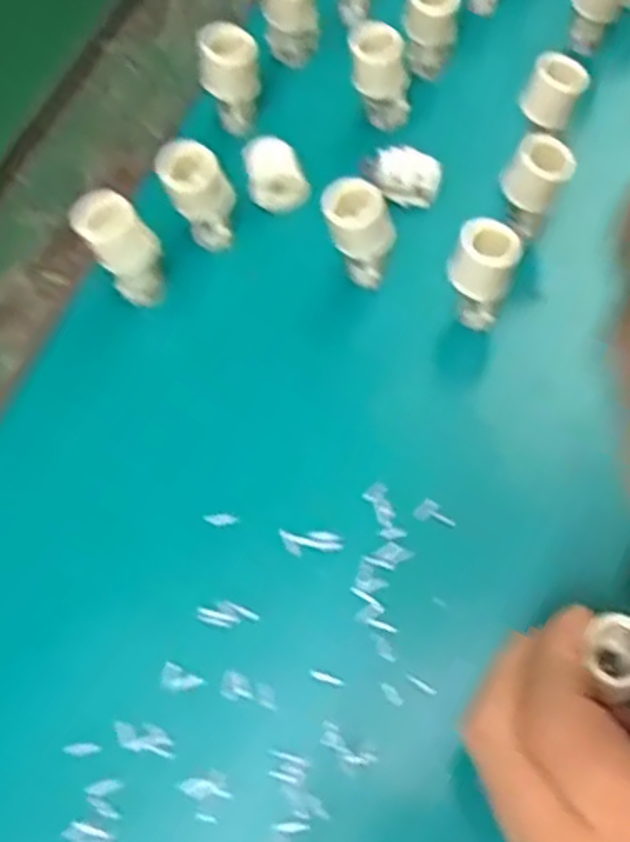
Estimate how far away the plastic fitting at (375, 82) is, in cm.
37.2
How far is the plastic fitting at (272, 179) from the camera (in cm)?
36.0
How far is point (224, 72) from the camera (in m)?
0.355
